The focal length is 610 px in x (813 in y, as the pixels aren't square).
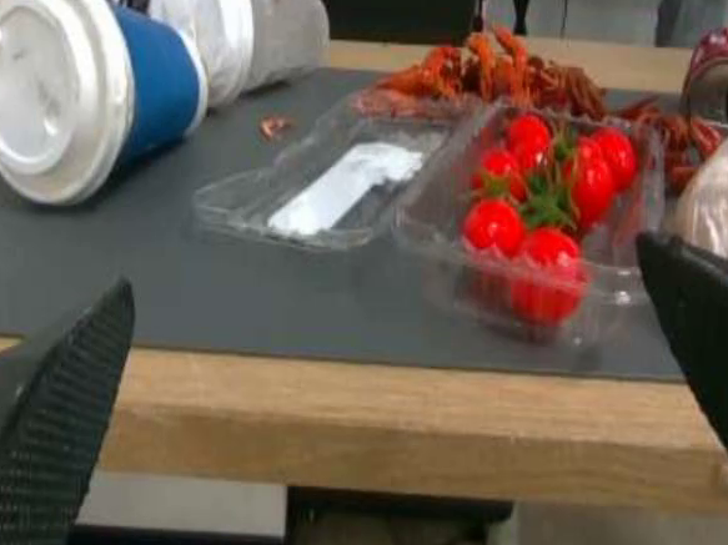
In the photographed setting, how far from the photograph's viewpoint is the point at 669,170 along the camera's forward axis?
14.65 inches

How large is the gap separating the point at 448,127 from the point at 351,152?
0.253 ft

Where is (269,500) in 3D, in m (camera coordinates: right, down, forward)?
(-0.171, 0.303, 1.090)

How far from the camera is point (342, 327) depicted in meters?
0.240

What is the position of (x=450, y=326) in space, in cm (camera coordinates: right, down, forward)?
(3.4, 1.6, 24.6)

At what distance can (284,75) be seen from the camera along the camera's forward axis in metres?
0.496

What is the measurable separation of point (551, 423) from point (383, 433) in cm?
5.6

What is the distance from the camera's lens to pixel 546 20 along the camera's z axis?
2.680 meters

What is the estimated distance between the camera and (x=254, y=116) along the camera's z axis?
438mm

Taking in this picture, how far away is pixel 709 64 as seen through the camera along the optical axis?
0.454 meters

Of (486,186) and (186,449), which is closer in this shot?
(186,449)

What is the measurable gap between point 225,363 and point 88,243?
101mm

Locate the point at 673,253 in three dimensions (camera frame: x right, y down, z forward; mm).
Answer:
(54, -3, 109)

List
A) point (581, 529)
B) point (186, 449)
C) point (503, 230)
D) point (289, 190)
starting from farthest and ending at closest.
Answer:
point (581, 529) → point (289, 190) → point (503, 230) → point (186, 449)

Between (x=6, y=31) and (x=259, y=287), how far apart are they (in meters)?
0.156

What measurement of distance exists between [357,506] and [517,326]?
1.061 metres

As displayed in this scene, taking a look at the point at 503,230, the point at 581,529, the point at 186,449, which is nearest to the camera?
the point at 186,449

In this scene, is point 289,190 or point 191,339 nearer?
point 191,339

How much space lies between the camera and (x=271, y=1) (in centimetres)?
44.7

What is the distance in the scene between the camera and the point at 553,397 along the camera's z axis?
22.0cm

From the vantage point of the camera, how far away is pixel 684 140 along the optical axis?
0.400m

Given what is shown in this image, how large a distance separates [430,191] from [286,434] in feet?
0.387

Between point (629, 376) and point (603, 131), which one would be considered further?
point (603, 131)
